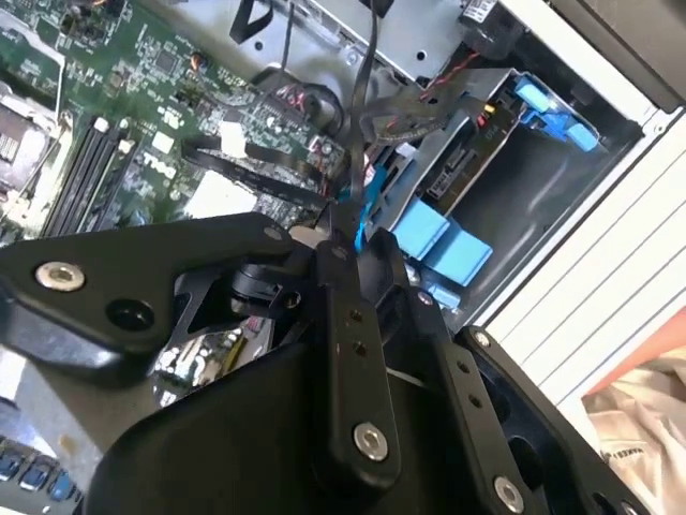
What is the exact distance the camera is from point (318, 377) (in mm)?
78

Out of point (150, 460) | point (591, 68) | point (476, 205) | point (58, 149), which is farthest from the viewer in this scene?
point (58, 149)

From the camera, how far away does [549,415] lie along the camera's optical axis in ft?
0.309

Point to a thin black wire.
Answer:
(359, 129)

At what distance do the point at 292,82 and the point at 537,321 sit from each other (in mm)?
330

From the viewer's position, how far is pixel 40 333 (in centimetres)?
6.2

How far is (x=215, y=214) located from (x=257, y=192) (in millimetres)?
38

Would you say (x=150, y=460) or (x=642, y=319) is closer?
(x=150, y=460)

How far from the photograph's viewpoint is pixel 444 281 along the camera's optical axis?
23.3 cm

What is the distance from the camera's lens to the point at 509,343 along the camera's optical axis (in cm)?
44.2

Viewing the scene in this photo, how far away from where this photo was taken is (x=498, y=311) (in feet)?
0.745

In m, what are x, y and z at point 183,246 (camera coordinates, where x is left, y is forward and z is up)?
(0.033, 0.088, 0.002)

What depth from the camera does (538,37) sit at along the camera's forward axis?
0.173 m

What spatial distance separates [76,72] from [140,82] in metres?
0.045

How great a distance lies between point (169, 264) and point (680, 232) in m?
0.477

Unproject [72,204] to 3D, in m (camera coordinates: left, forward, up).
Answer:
(0.208, 0.324, 0.040)

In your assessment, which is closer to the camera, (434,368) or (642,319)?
(434,368)

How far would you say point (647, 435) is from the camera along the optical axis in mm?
625
